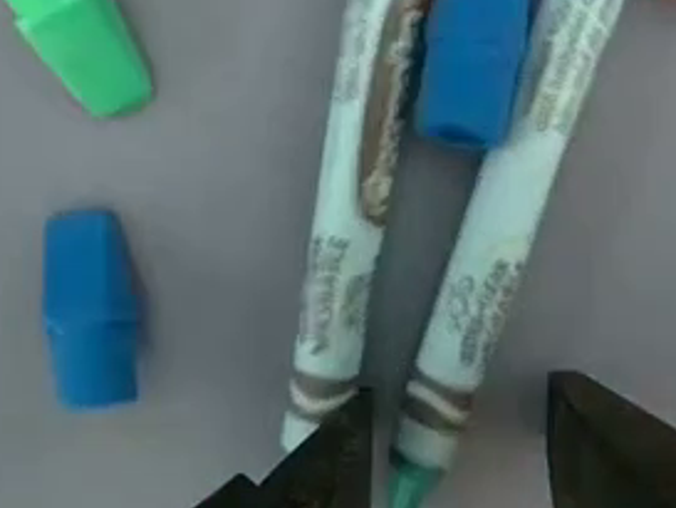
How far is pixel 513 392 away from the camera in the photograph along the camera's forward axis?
0.108 m

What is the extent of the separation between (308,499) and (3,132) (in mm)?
62

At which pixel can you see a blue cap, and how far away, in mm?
(469, 40), 87 mm

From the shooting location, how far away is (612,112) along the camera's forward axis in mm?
101

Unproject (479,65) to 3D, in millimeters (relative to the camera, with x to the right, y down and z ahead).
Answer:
(15, -20, 87)

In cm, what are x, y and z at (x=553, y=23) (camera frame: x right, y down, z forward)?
(2.5, -2.6, 9.1)

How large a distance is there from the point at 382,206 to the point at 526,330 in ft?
0.090

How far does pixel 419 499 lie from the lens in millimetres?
105

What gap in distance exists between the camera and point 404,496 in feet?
0.342

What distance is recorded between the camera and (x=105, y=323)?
9.6 cm

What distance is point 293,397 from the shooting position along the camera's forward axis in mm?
103

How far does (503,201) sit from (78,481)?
0.069 metres

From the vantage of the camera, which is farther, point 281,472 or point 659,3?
point 659,3

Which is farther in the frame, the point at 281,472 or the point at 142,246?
the point at 142,246

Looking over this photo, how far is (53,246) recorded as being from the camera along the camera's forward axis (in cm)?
9.8

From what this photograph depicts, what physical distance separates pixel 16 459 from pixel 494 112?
0.078 m

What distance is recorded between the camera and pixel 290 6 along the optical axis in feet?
0.321
